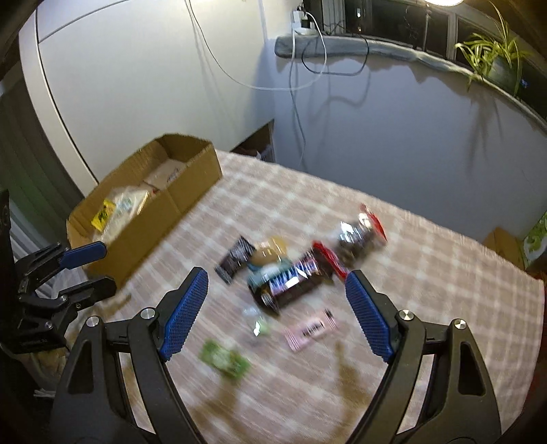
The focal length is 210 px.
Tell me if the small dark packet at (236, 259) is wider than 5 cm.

nope

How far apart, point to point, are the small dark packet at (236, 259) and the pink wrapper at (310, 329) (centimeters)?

roughly 10.6 cm

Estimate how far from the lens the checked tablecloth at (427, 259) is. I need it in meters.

roughly 0.200 m

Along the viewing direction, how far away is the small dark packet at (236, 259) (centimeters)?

roughly 22.0 cm

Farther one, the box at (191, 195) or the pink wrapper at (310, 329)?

the box

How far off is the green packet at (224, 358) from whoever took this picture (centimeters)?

roughly 15.9 cm

